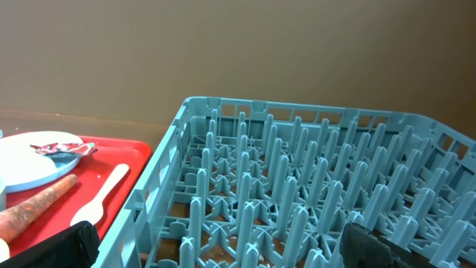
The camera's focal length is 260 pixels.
Input: Estimate how far the red tray near (135, 155) sits to the left or right of the gripper tips.
Output: Left: 16.1 cm.
Input: In gripper-forward terms, how far away is the red tray near (135, 155) from the tips?
Output: 36.6 cm.
